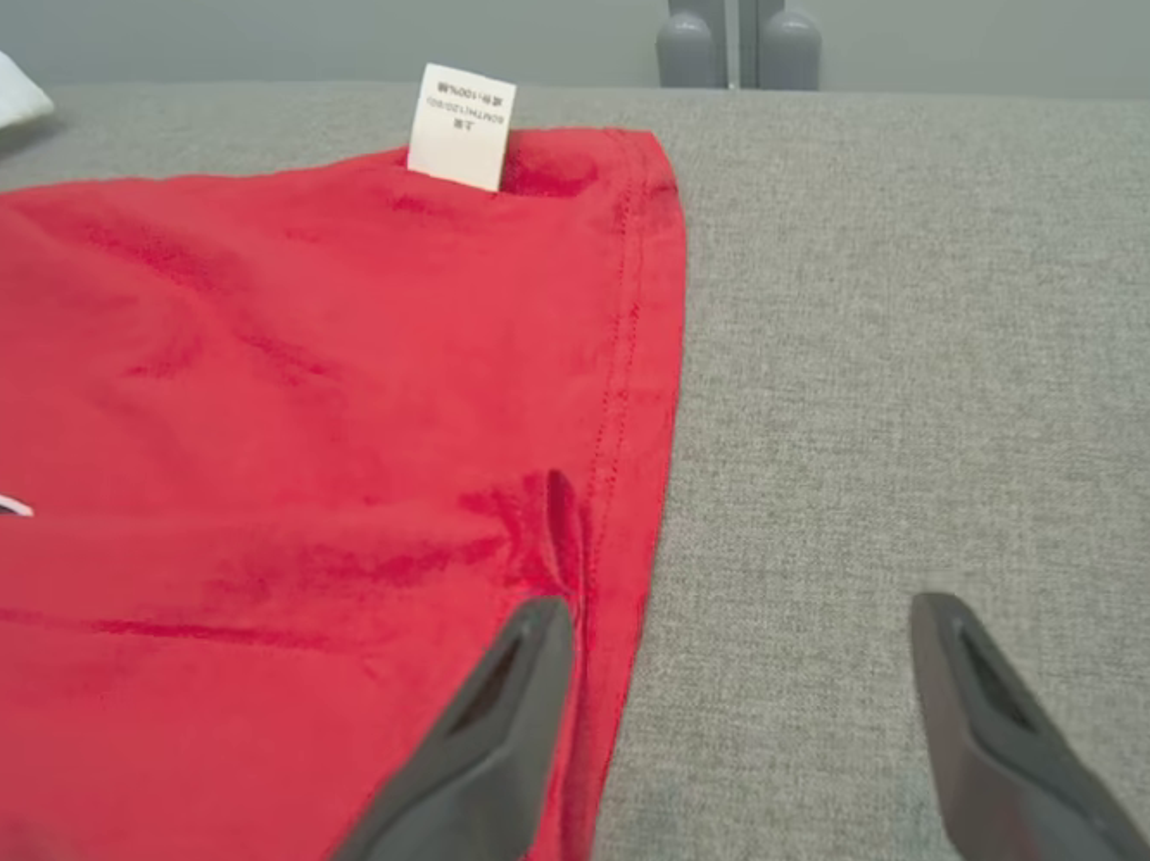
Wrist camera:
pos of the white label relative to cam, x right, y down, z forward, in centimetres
(-6.9, -12.9, 24.5)
